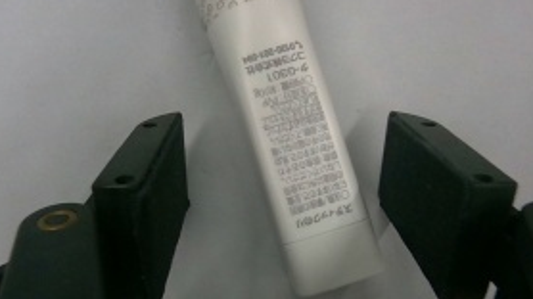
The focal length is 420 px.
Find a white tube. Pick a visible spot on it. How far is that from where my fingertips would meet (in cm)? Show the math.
Where the fingertips would meet: at (294, 170), depth ≈ 11.2 cm
White tube: at (286, 125), depth ≈ 8.8 cm
Ahead = object depth - fingertip depth = 8.8 - 11.2 = -2.4 cm
Right of the fingertips ≈ -0.4 cm
Down from the fingertips ≈ -1.0 cm
Straight-line distance = √(ahead² + right² + down²) = √((-2.4)² + (-0.4)² + (-1.0)²) = 2.6 cm
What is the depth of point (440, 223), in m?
0.074
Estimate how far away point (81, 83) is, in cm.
11.0
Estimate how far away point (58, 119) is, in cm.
10.8
